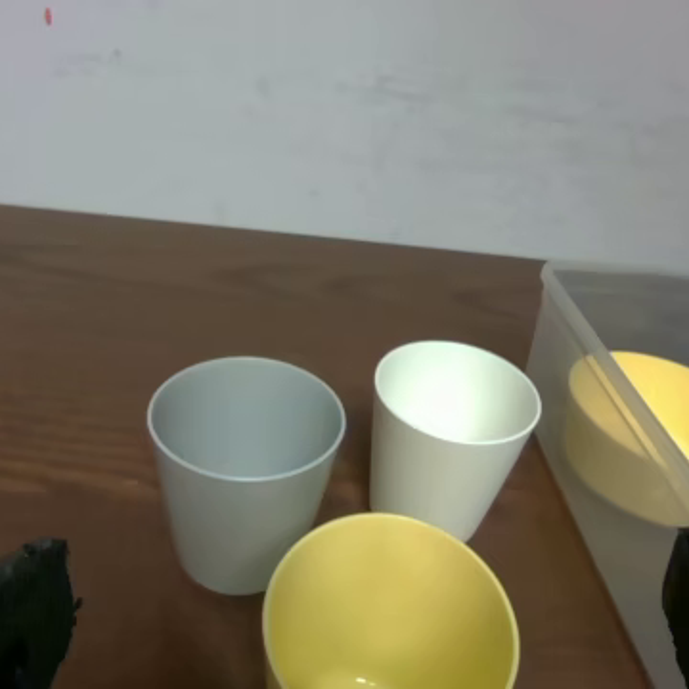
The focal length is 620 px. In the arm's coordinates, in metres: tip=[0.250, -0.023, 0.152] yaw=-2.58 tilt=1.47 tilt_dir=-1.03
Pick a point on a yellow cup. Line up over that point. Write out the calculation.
Yellow cup: pixel (387, 613)
Spot straight below the gripper: below the picture
Gap right in the picture ≈ 0.032 m
Gap up in the picture ≈ 0.078 m
Picture right, in the arm's axes = (cos(yaw), sin(yaw)) = (cos(-2.58), sin(-2.58)) = (-0.846, -0.533)
Picture up, in the arm's axes = (-sin(yaw), cos(yaw)) = (0.533, -0.846)
Move = gap right * picture right + gap up * picture up = 0.032 * (-0.846, -0.533) + 0.078 * (0.533, -0.846) = (0.015, -0.083) m
New position = tip + move = (0.250, -0.023) + (0.015, -0.083) = (0.265, -0.106) m
Length of the move = sqrt(0.015^2 + (-0.083)^2) = 0.084 m
Lined up already (within 0.02 m)? 0.084 >= 0.02, so no
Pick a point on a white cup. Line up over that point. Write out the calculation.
White cup: pixel (456, 404)
Spot straight below the gripper: below the picture
Gap right in the picture ≈ 0.070 m
Gap up in the picture ≈ 0.194 m
Picture right, in the arm's axes = (cos(yaw), sin(yaw)) = (cos(-2.58), sin(-2.58)) = (-0.846, -0.533)
Picture up, in the arm's axes = (-sin(yaw), cos(yaw)) = (0.533, -0.846)
Move = gap right * picture right + gap up * picture up = 0.070 * (-0.846, -0.533) + 0.194 * (0.533, -0.846) = (0.044, -0.201) m
New position = tip + move = (0.250, -0.023) + (0.044, -0.201) = (0.294, -0.224) m
Length of the move = sqrt(0.044^2 + (-0.201)^2) = 0.206 m
Lined up already (within 0.02 m)? 0.206 >= 0.02, so no
